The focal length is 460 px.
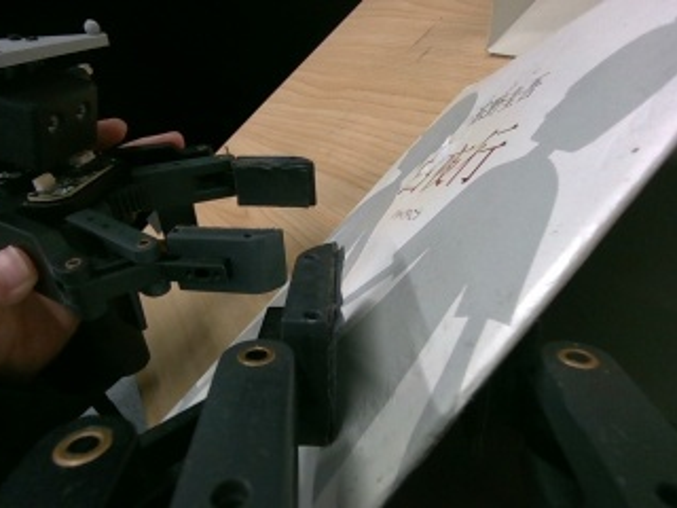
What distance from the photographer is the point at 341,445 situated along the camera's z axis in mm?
81

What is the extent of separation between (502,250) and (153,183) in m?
0.180

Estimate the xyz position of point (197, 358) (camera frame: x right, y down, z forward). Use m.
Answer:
(-0.086, 0.064, 0.283)

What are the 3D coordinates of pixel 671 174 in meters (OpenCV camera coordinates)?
(0.121, -0.029, 0.163)

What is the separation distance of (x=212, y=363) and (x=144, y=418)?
5.6 centimetres

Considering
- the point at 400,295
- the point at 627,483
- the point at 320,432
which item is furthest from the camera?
the point at 400,295

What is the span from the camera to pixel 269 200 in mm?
229

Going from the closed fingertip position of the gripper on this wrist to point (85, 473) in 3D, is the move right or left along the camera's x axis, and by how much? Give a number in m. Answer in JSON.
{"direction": "left", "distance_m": 0.039}

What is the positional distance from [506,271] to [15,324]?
0.214 meters

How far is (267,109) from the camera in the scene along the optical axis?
44.2cm

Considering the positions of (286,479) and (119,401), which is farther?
(119,401)

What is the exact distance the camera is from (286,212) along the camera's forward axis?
31.3 centimetres

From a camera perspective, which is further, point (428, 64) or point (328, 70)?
point (328, 70)

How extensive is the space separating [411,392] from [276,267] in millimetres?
100

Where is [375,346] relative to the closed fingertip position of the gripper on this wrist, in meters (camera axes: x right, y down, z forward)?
(-0.004, 0.012, -0.018)

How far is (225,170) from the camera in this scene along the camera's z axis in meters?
0.222

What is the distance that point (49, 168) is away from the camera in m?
0.194

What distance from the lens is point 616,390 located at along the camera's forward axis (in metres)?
0.061

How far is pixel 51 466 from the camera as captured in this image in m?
0.052

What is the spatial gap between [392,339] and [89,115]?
0.189 meters

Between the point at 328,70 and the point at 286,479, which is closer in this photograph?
the point at 286,479

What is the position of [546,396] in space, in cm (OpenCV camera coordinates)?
(3.0, 2.0, 6.4)

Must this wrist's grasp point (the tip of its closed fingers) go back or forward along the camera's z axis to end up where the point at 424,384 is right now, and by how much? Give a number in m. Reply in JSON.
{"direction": "back", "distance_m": 0.040}

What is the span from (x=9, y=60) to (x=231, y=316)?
6.65 inches

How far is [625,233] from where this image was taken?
0.160 meters

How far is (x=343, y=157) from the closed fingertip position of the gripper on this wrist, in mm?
209

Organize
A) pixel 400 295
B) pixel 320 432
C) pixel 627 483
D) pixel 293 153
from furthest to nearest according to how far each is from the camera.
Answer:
pixel 293 153, pixel 400 295, pixel 320 432, pixel 627 483
